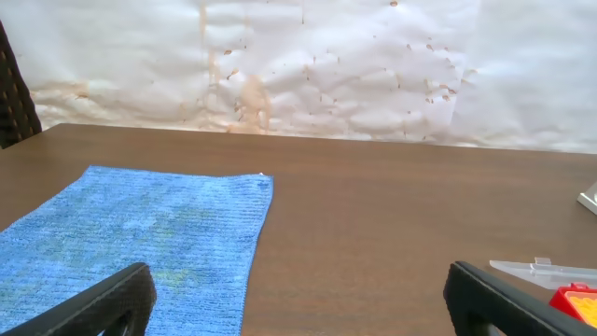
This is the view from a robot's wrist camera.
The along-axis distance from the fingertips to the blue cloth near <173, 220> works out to 23 centimetres.
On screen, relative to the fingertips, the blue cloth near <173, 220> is higher.
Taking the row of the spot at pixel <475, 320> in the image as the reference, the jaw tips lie above it.
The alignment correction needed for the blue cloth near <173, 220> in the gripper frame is 17 centimetres left and 15 centimetres down.
